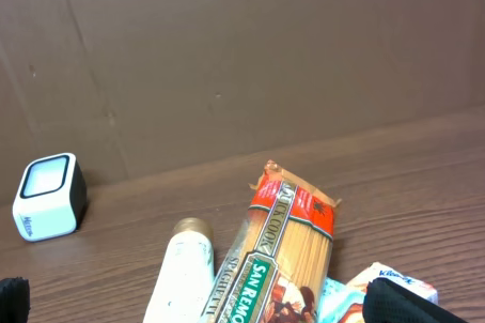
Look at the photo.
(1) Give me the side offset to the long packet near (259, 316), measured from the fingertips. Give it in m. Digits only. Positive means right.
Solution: +0.044
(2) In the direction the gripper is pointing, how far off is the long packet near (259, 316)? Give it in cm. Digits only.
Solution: 10.2
